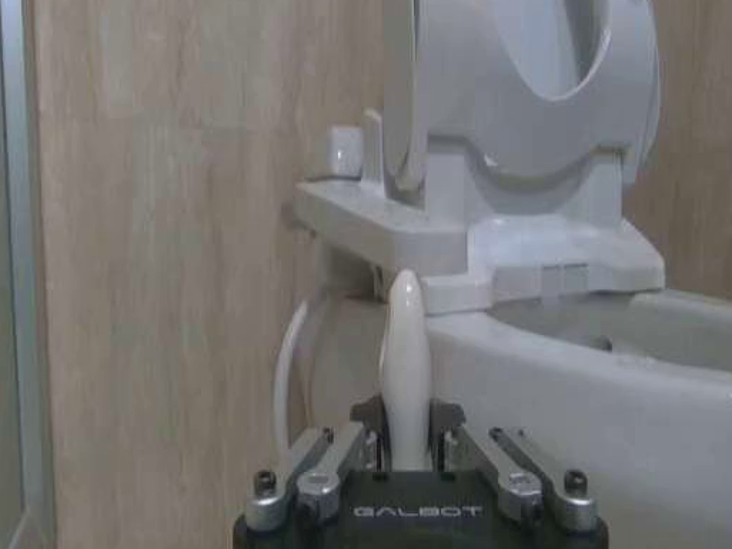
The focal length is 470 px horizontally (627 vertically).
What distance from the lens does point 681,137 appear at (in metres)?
0.89

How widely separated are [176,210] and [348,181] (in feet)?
0.94

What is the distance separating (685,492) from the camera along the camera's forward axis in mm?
282

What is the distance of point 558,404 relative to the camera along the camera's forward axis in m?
0.33

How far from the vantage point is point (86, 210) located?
67.7 cm

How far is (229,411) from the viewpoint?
79.3cm

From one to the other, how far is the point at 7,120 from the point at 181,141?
0.691 feet

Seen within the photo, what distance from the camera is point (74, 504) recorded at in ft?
2.31

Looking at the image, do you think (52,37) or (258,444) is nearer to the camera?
(52,37)

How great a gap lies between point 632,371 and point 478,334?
13.5 cm

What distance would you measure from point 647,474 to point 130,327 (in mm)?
696

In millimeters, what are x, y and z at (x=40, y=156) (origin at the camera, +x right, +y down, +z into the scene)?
(-442, -121, 649)

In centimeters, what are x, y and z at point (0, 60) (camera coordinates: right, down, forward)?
(-47.6, -20.9, 62.5)

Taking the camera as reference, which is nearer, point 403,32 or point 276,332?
point 403,32

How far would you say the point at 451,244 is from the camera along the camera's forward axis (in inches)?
13.39

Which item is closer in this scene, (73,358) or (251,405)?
(73,358)

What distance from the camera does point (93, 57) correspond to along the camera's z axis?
2.211ft
